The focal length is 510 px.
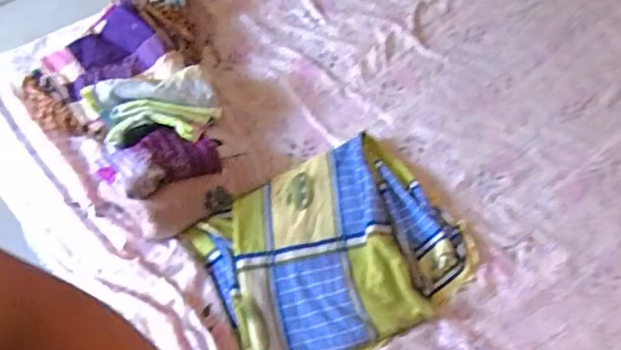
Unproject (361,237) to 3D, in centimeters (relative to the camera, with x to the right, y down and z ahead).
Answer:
(9.4, 11.5, 92.2)

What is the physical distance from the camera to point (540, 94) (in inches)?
44.46

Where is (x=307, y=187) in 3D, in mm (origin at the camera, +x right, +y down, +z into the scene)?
(-4, 25, 987)

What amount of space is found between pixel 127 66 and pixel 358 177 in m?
0.54

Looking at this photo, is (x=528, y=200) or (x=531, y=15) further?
(x=531, y=15)

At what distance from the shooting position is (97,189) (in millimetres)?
1010

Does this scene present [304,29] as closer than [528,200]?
No

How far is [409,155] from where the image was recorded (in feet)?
3.51

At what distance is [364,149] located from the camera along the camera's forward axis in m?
1.00

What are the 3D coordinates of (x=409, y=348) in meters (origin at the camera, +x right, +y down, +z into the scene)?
(0.170, 0.299, 0.858)

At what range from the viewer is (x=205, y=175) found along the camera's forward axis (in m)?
0.96

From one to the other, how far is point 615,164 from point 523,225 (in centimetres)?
25.4

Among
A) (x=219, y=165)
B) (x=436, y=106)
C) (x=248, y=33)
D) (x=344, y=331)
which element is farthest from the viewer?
(x=248, y=33)

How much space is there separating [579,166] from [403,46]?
49.0 centimetres

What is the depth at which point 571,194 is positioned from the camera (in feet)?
3.27

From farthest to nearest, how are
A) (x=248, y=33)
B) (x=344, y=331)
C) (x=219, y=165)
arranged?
(x=248, y=33)
(x=219, y=165)
(x=344, y=331)

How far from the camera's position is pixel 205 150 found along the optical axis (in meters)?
0.98

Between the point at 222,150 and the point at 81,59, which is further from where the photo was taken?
the point at 81,59

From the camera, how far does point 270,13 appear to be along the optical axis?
1299 mm

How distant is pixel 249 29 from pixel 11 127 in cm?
55.0

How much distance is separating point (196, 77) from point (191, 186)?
0.23 m

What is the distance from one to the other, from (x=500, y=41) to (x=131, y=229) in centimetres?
94.5

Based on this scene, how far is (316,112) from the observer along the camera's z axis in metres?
1.15
